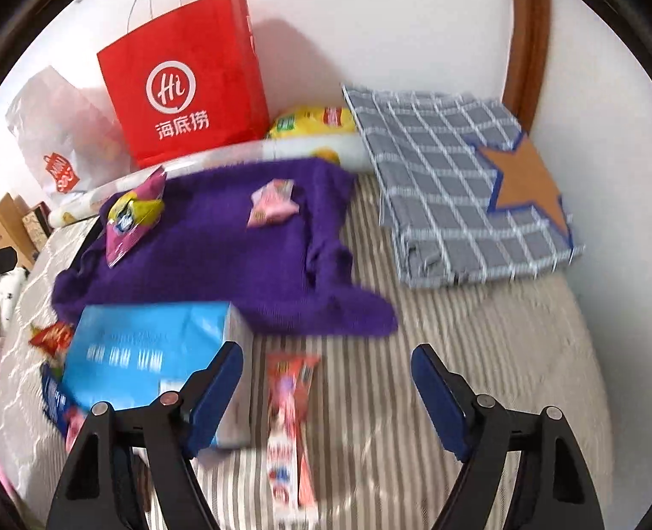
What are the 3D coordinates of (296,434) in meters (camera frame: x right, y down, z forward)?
(-0.017, 0.098, 0.129)

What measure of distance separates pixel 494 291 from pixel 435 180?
0.129 metres

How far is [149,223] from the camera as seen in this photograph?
0.259m

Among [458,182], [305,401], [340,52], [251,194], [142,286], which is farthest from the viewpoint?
[340,52]

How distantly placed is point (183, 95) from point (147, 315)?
304 millimetres

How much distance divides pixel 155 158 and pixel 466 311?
1.567 feet

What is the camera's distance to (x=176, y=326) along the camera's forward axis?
0.460 feet

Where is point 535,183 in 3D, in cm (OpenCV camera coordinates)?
(26.5, -10.7, 24.3)

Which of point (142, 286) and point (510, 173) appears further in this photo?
point (510, 173)

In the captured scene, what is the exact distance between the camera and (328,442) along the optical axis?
147 mm

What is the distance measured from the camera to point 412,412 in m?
0.156

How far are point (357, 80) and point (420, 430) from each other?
1.591 feet

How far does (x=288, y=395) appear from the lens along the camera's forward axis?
147 millimetres

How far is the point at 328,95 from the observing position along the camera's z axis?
388 mm

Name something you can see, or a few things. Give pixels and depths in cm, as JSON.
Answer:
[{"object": "blue box", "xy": [151, 349], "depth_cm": 12.9}, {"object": "star", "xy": [523, 177], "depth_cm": 25.1}]

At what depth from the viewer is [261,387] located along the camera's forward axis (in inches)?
6.81

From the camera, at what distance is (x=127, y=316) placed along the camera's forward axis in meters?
0.144

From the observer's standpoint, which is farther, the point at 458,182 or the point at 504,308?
the point at 458,182
